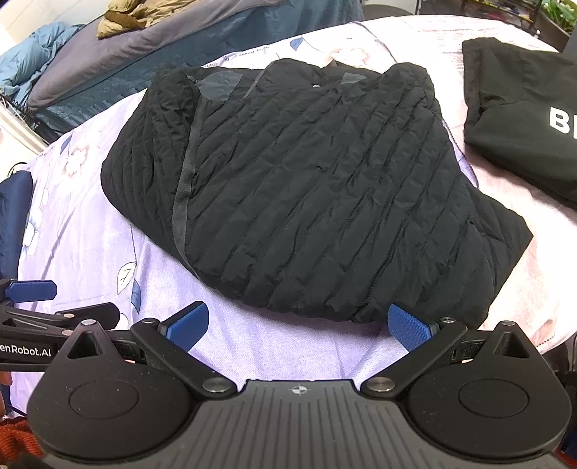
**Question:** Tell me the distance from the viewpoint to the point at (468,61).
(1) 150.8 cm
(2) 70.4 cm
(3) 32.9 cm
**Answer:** (3)

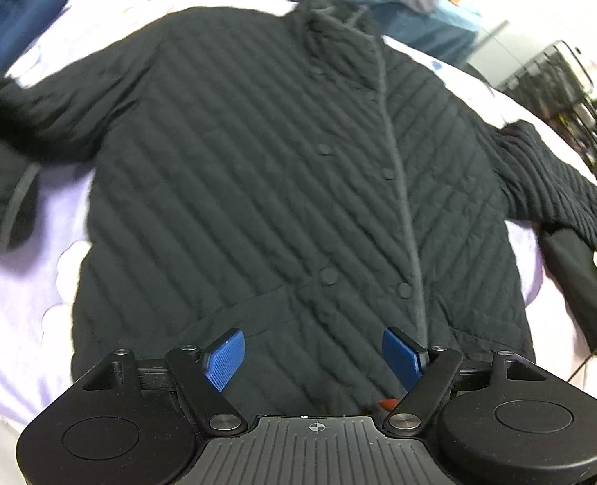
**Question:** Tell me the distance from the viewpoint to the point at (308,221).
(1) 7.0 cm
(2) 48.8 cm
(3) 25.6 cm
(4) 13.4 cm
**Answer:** (3)

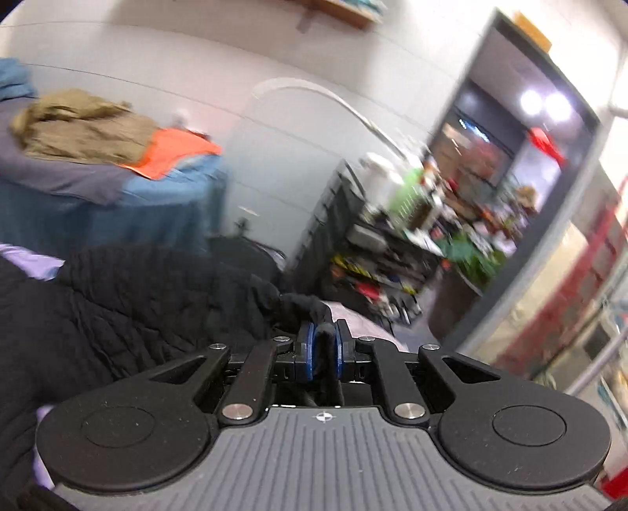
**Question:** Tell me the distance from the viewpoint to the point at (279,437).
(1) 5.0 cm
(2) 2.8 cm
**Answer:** (1)

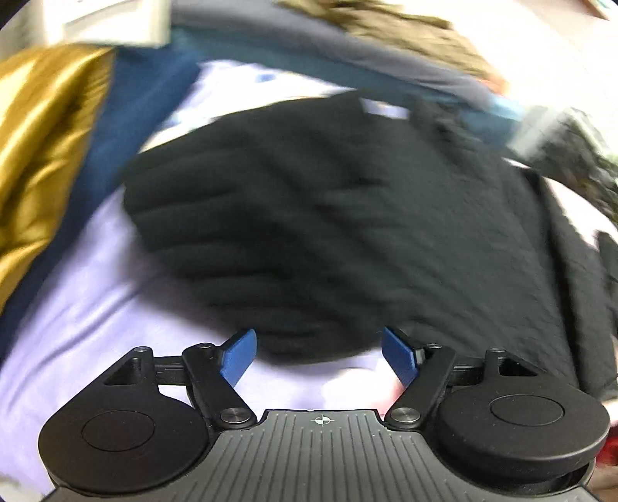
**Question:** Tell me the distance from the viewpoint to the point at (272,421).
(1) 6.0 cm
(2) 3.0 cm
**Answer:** (1)

